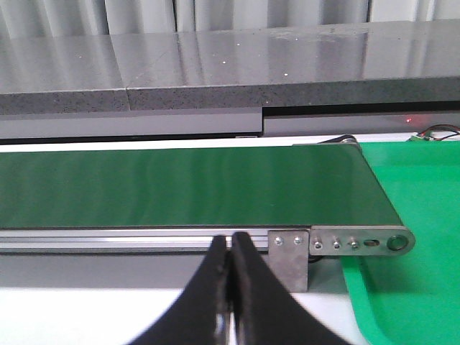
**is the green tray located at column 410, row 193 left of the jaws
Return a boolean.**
False

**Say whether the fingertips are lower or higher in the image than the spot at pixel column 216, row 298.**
Higher.

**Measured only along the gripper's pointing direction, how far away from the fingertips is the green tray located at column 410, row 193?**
30.1 cm.

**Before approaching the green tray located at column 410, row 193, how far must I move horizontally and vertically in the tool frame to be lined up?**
21.9 cm right, 11.6 cm down.

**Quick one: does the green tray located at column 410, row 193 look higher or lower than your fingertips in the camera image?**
Higher.

